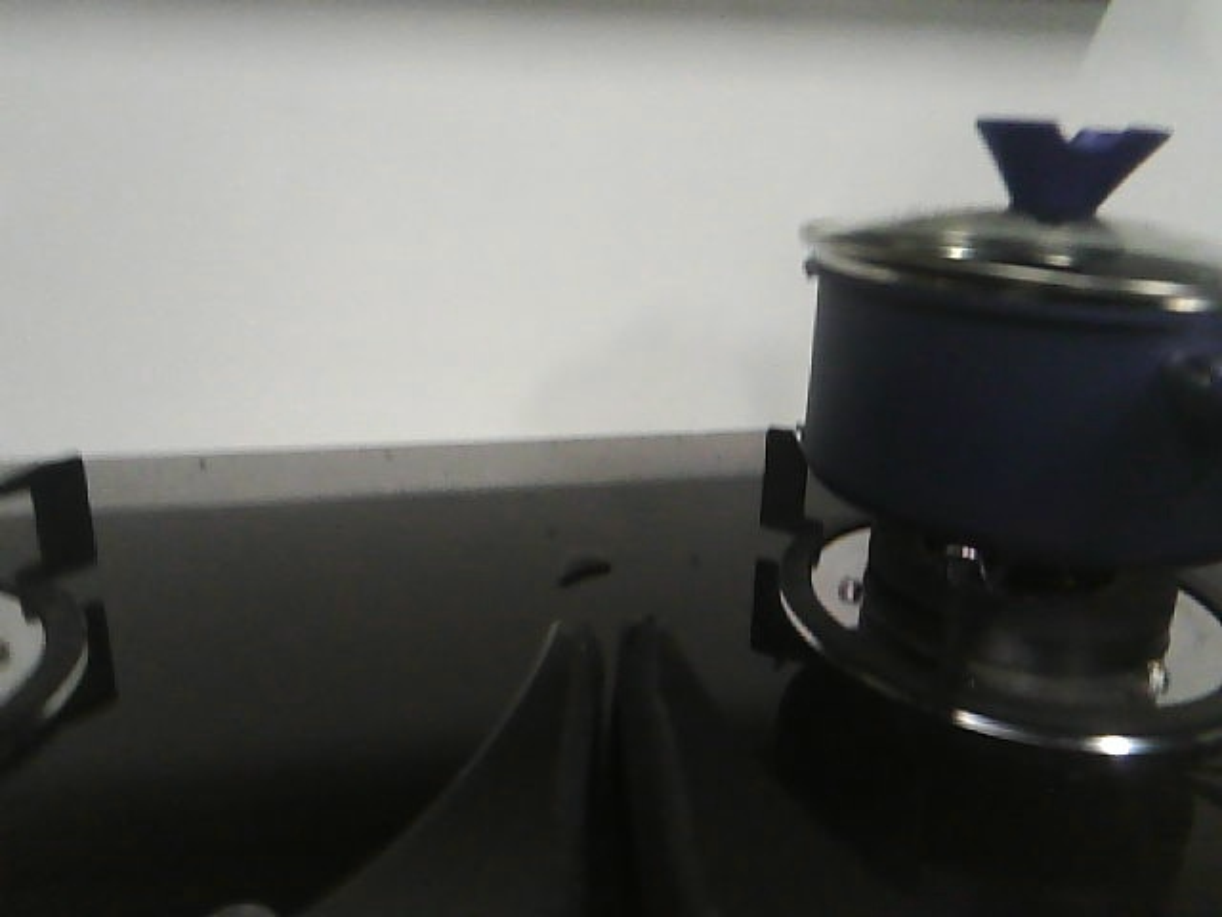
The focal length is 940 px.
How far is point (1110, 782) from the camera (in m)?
0.290
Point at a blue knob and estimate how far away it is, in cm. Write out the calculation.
Location: (1064, 169)
Edges: (1068, 220), (1073, 136)
Span in the image = sqrt((1073 - 1068)^2 + (220 - 136)^2) = 84 px
Physical span ≈ 2.8 cm
Distance from the camera = focal length * physical span / span in the image = 940 * 2.8 / 84 = 31.3 cm
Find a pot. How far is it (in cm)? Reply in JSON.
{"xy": [991, 411], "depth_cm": 28.4}
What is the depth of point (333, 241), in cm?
53.3
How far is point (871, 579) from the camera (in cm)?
37.6
